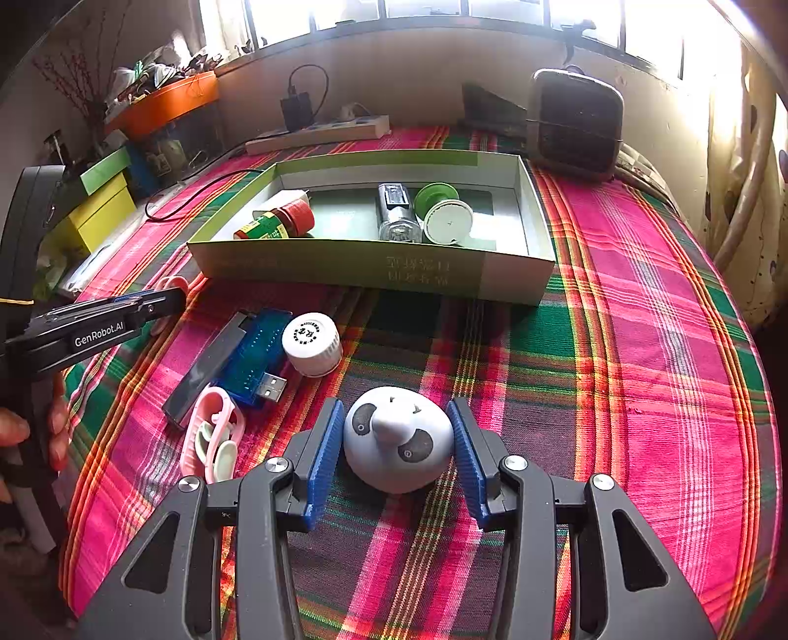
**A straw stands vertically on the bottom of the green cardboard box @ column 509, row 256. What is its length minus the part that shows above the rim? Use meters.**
0.033

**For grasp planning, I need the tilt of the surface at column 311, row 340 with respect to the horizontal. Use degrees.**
1

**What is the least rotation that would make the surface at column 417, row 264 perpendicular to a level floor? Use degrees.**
2

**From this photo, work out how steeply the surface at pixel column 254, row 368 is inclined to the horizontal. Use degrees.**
2

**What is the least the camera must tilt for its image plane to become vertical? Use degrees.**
49

